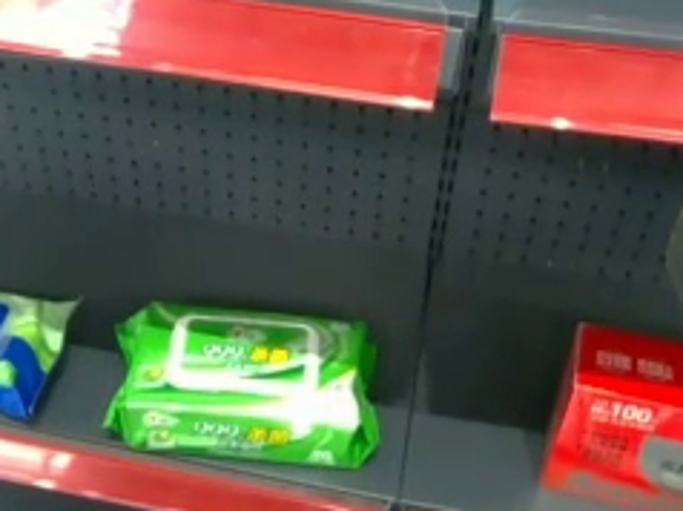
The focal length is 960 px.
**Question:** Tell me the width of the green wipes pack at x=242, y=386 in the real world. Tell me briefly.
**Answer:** The green wipes pack at x=242, y=386 has a width of 11.1 cm.

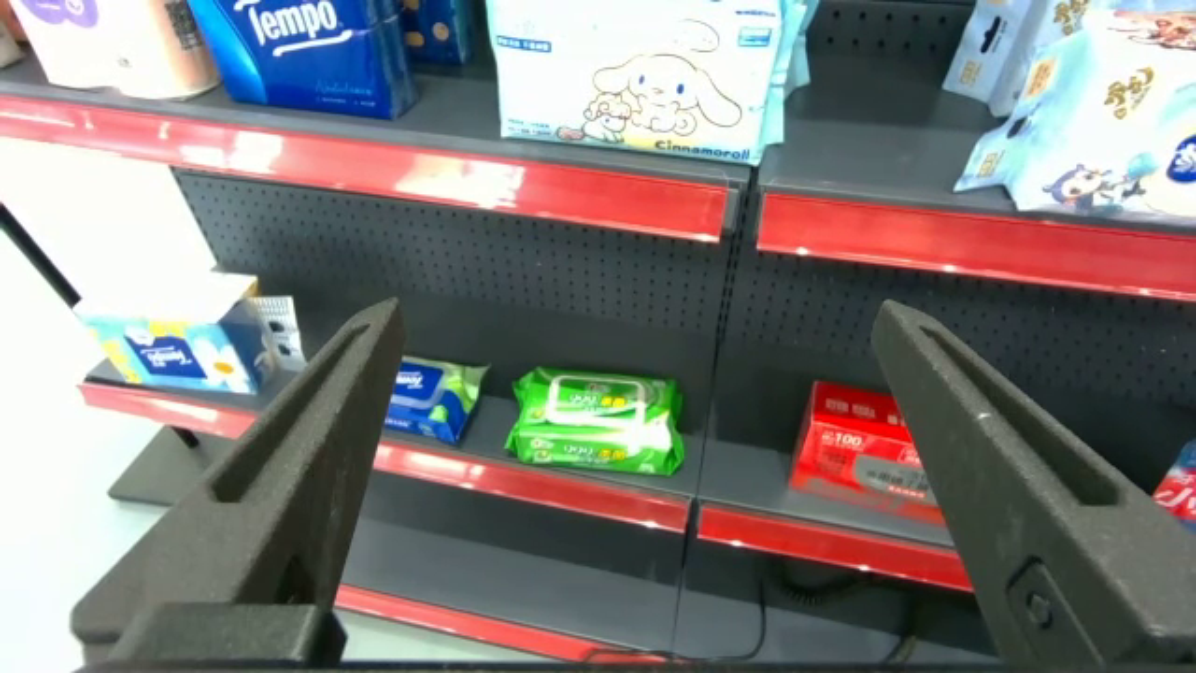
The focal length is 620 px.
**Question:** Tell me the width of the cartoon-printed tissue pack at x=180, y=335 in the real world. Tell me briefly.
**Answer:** The cartoon-printed tissue pack at x=180, y=335 has a width of 13.5 cm.

